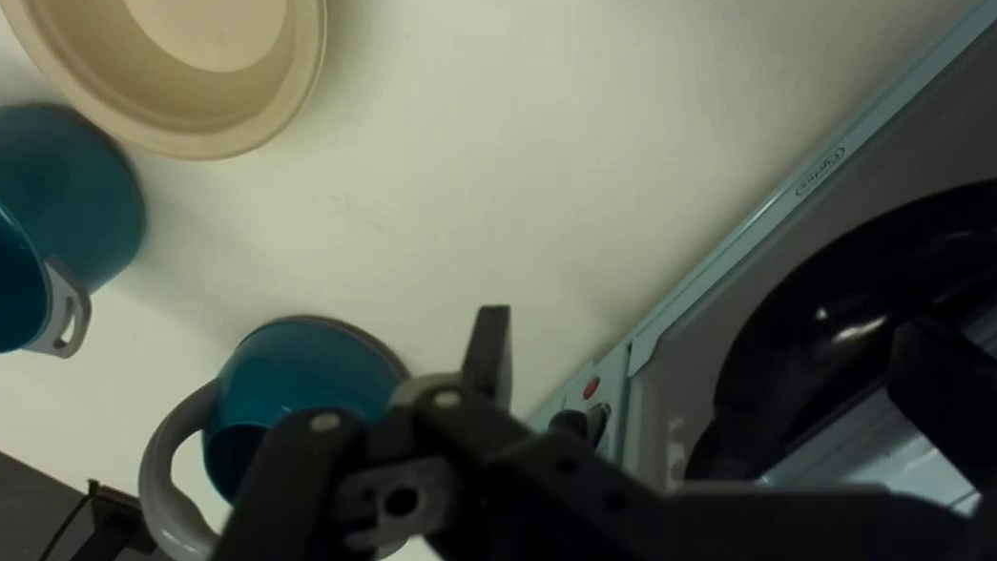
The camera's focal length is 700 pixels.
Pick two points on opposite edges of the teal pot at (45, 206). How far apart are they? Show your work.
Real size ≈ 13.1 cm
Edges: (45, 105), (45, 352)
Size in the image = 352 − 105 = 247 px
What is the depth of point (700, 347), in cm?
30.4
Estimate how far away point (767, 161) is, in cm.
34.1
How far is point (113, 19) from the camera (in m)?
0.347
